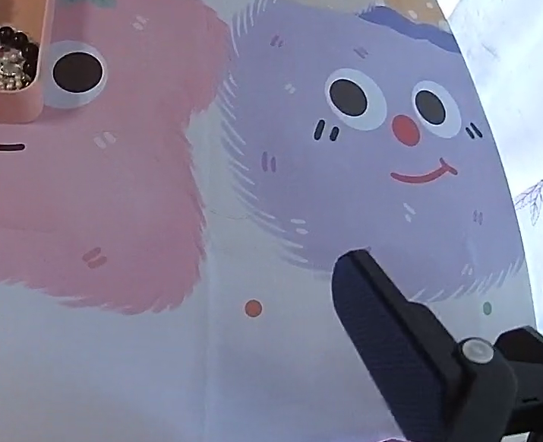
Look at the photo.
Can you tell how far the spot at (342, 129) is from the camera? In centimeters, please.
41.6 cm.
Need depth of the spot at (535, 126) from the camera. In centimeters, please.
43.3 cm.
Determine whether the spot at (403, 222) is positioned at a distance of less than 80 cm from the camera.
Yes.
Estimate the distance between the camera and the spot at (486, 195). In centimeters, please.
45.5 cm.
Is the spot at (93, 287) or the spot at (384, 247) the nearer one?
The spot at (93, 287).
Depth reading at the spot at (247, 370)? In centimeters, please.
32.5 cm.
